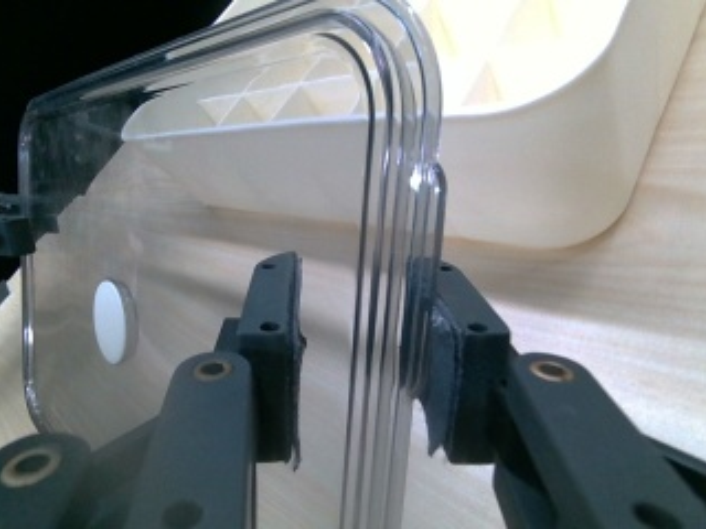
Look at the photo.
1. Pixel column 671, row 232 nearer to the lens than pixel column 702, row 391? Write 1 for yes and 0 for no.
0
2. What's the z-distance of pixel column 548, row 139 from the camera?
0.140 meters.
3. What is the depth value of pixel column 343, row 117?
0.170 meters.
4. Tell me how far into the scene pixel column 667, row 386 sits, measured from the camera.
0.145 meters.
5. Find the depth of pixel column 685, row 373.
0.145 meters.
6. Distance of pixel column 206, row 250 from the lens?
0.307 meters.
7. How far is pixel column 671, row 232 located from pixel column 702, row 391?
0.056 meters.
